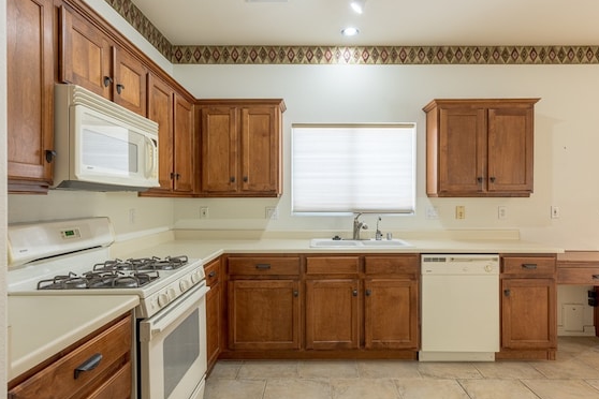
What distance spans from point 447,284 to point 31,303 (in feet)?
8.35

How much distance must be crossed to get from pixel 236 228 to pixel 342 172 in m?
1.14

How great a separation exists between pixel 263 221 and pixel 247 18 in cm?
173

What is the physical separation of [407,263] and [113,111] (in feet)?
7.24

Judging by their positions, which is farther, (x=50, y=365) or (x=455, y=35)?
(x=455, y=35)

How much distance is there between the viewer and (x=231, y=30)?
10.2 feet

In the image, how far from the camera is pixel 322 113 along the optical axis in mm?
3393

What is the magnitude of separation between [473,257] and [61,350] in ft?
8.62

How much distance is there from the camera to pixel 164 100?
2.58m

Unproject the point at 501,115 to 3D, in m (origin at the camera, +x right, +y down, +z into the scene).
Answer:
(1.72, -0.71, 2.97)

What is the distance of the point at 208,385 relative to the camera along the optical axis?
249cm

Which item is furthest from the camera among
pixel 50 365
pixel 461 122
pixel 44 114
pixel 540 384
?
pixel 461 122

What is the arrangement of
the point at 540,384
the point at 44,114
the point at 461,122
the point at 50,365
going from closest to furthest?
the point at 50,365
the point at 44,114
the point at 540,384
the point at 461,122

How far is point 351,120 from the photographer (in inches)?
133

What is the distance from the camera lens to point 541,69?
330 cm

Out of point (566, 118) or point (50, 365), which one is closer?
point (50, 365)

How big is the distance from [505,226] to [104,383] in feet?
11.0

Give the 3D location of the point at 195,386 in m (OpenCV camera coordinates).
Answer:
(-0.59, 1.08, 2.08)

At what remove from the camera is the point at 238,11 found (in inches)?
110

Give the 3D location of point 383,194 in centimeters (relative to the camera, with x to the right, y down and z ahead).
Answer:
(81, -5, 338)

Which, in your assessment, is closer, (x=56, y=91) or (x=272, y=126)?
(x=56, y=91)

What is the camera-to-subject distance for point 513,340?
2707 millimetres

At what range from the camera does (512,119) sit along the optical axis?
2.97 m
